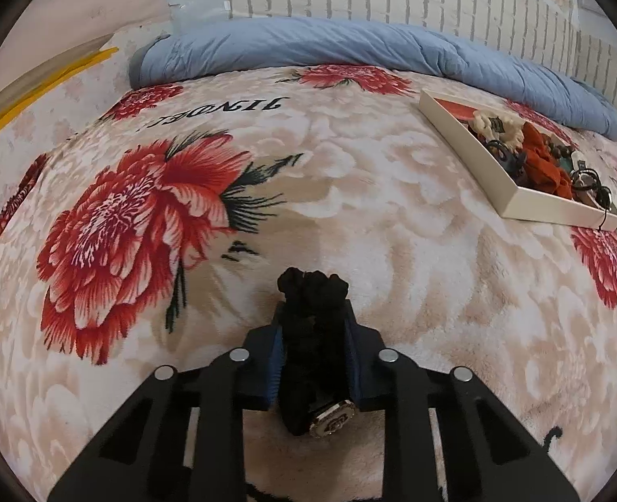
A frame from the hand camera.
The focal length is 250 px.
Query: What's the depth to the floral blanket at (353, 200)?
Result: 178 millimetres
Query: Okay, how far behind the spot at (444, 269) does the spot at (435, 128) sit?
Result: 121 millimetres
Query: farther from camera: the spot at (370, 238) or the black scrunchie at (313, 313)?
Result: the spot at (370, 238)
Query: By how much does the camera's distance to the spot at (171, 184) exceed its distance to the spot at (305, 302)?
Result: 86 millimetres
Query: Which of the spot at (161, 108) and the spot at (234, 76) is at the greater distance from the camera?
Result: the spot at (234, 76)
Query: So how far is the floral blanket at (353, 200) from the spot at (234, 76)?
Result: 564 millimetres
